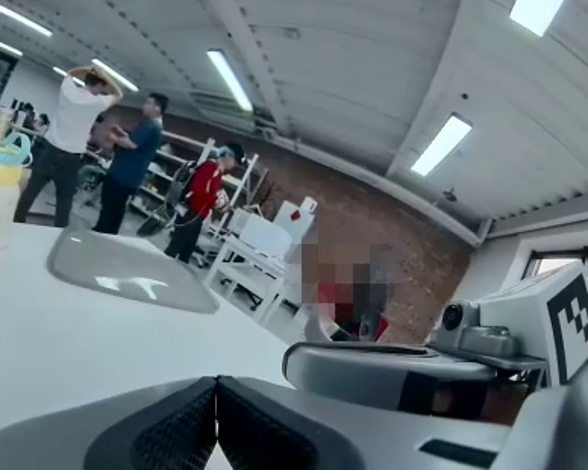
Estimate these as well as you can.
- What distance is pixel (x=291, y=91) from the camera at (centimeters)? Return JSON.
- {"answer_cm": 317.4}
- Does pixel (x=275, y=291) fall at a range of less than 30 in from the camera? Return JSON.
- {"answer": false}
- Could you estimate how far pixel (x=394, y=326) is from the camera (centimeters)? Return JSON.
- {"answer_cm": 377.5}
